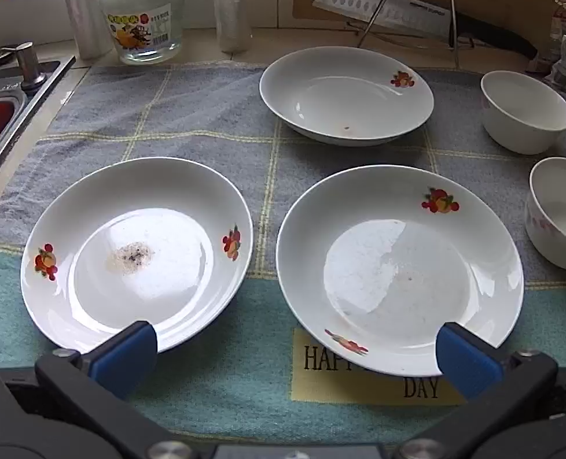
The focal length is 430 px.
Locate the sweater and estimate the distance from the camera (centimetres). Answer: sweater not found
